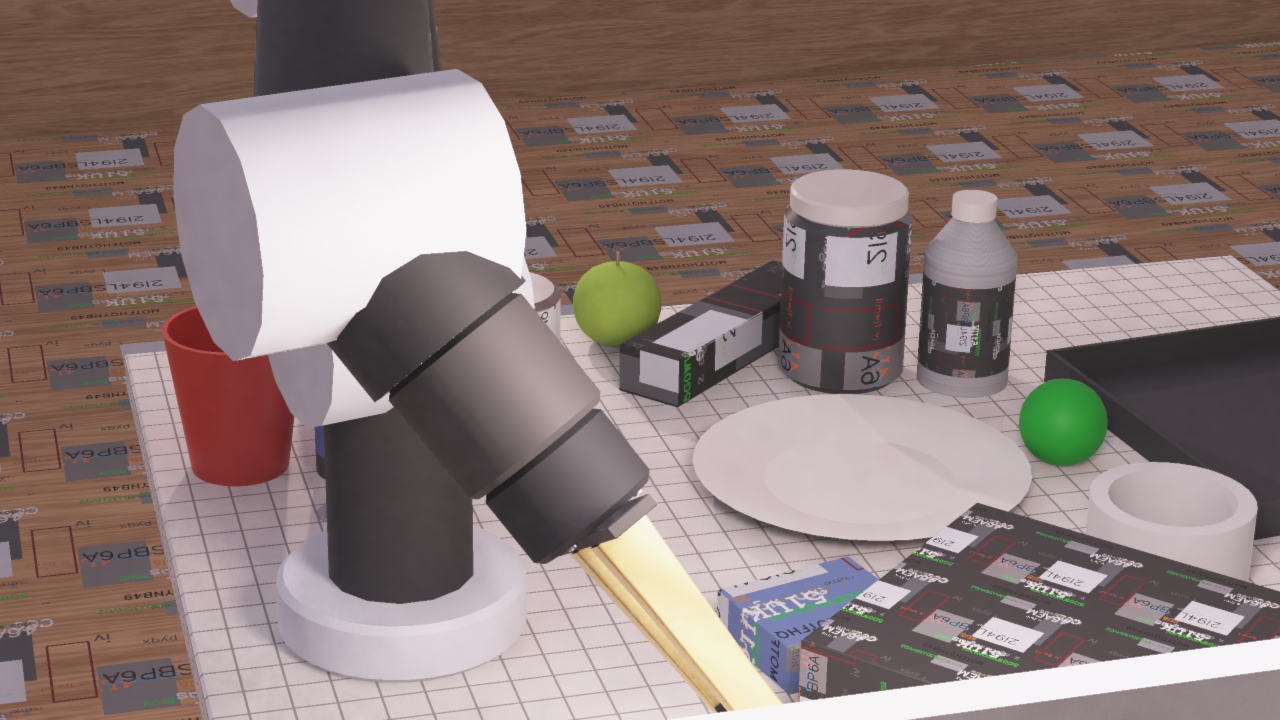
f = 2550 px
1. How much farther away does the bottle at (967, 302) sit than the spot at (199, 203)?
0.66m.
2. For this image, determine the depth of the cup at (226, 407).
1.58m.
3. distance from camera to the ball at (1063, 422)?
1.62m.
